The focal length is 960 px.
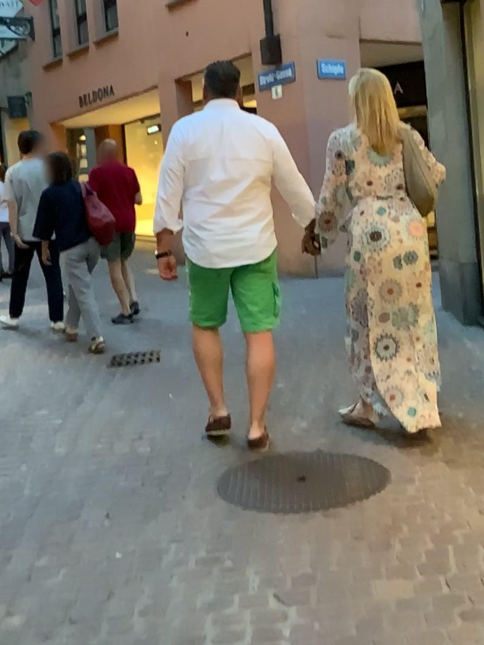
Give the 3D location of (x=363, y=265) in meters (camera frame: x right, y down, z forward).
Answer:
(0.55, -0.26, 4.33)

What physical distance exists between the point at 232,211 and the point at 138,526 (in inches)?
56.1

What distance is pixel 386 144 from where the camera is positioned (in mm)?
4302

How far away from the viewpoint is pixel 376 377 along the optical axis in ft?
14.4

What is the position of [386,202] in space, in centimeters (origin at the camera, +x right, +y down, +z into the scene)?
(65, -54, 429)

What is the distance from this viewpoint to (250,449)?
14.7ft

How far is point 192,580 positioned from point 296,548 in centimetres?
38

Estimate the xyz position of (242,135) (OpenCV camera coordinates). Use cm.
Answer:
(0, -84, 424)

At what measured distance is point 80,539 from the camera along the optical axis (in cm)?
358

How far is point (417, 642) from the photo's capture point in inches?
103

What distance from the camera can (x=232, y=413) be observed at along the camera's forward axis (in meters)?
4.61

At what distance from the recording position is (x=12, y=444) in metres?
4.85

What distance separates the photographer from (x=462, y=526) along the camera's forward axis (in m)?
3.35

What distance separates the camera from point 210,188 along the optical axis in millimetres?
4237
